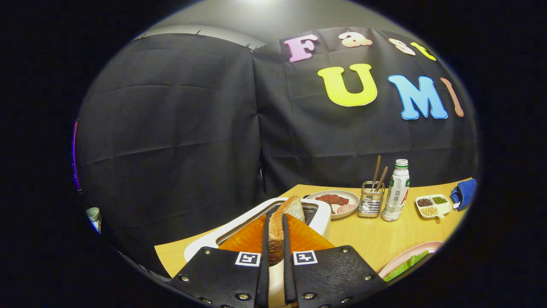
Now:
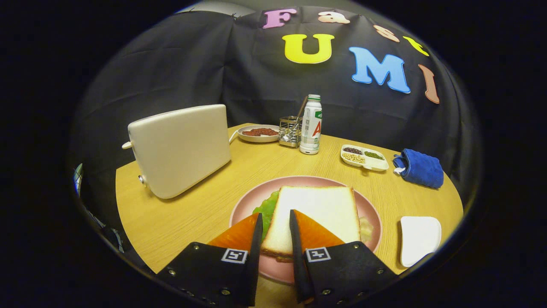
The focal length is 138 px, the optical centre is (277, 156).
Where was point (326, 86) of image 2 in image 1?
[379, 131]
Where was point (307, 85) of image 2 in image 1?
[360, 133]
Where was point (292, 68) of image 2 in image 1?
[340, 113]
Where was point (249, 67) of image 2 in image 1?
[290, 116]
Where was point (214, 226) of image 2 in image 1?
out of view
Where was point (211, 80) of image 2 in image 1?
[247, 133]
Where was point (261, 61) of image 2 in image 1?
[303, 108]
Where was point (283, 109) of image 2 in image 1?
[340, 166]
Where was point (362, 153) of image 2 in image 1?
[432, 202]
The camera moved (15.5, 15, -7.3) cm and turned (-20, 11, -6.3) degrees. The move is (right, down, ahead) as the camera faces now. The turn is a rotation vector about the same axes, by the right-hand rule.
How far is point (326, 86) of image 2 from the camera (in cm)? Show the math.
Same point in image 1: (379, 131)
Lens distortion: too large to triangulate
Estimated depth ≈ 57.7 cm
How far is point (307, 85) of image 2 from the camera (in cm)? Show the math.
Same point in image 1: (360, 133)
Lens distortion: too large to triangulate
Estimated depth ≈ 61.4 cm
